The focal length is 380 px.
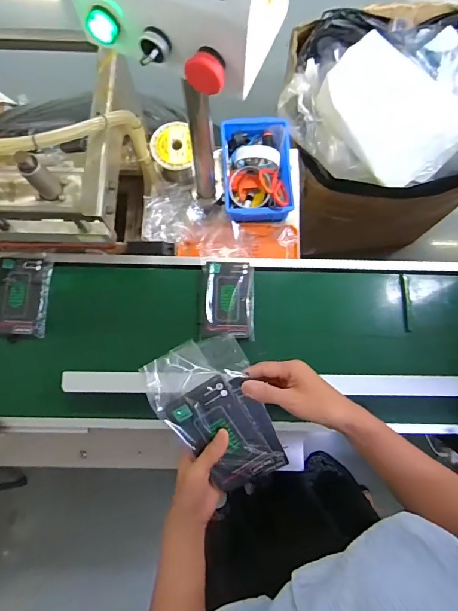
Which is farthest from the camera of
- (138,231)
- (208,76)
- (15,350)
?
(138,231)

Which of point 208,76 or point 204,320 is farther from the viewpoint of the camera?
point 204,320

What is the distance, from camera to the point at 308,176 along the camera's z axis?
1.058 m

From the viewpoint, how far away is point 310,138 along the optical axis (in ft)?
3.144

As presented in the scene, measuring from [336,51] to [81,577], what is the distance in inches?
64.80

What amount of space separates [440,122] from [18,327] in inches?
39.05

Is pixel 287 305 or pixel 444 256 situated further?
pixel 444 256

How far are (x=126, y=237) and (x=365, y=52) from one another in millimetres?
727

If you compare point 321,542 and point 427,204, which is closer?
point 321,542

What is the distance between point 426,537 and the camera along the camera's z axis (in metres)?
0.362

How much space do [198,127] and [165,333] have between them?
32.6 cm

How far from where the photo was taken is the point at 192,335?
0.648 meters

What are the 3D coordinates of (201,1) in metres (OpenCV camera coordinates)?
(-0.023, -0.258, 0.325)

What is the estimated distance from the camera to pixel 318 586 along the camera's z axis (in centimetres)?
35.6

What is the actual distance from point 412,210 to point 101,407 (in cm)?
121.4

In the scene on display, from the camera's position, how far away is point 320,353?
1206 mm

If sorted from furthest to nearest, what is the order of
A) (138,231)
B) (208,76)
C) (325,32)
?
(325,32), (138,231), (208,76)

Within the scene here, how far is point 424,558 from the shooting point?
339 mm

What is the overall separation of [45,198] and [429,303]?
2.064ft

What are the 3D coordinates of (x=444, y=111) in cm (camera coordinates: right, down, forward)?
(50.7, -45.6, 90.2)

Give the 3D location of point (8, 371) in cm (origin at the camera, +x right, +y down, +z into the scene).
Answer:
(-36.1, 10.8, 62.9)

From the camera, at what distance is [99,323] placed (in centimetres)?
65.0

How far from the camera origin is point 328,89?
2.999ft
